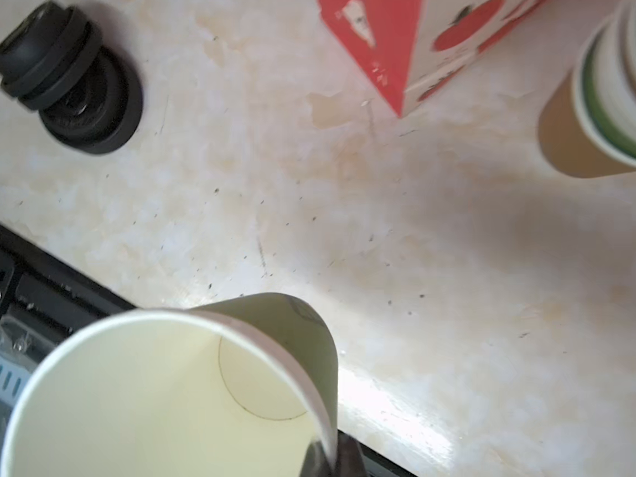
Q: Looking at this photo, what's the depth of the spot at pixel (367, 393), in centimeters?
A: About 30.0 centimeters.
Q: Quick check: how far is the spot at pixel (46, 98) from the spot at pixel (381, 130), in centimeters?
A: Looks like 26.6 centimeters.
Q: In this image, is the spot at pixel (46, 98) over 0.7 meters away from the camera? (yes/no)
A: No.
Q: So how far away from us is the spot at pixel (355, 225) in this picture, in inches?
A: It's about 12.1 inches away.
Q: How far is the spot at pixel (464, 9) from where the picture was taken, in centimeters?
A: Roughly 17.3 centimeters.
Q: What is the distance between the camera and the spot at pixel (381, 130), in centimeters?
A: 30.5 centimeters.
